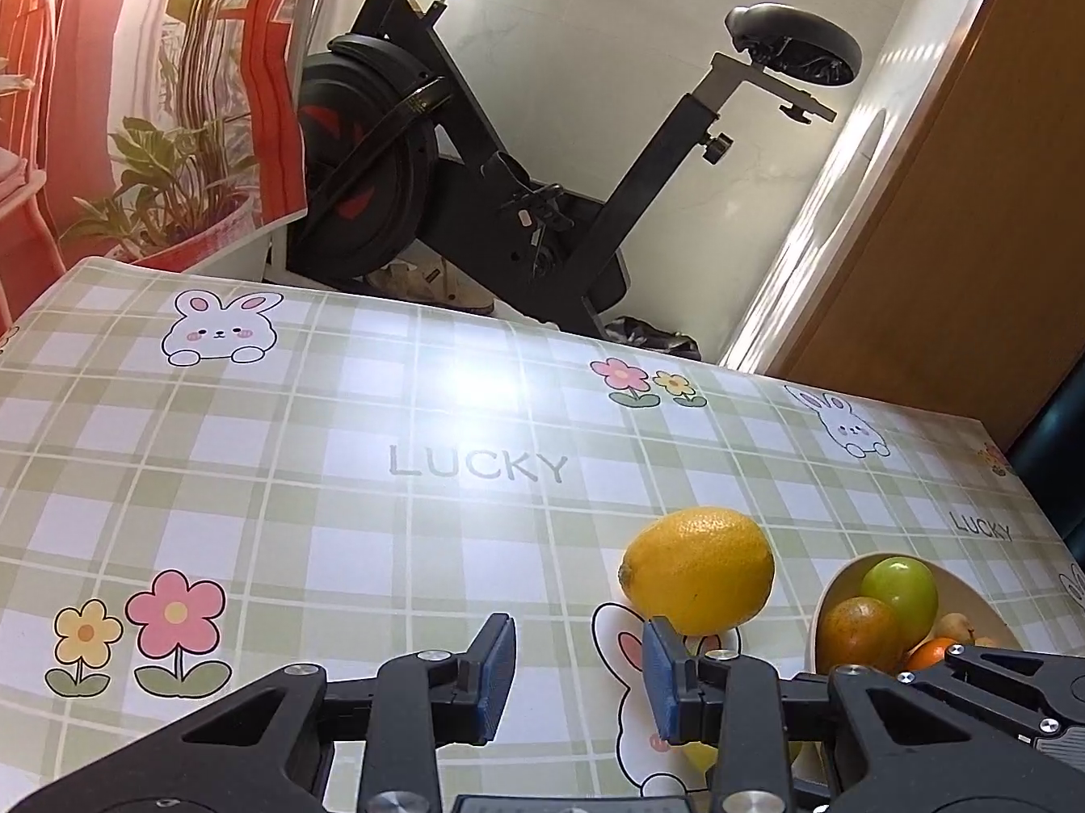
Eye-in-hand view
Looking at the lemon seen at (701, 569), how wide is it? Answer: 0.059 meters or so.
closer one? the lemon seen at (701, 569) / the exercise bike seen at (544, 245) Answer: That's the lemon.
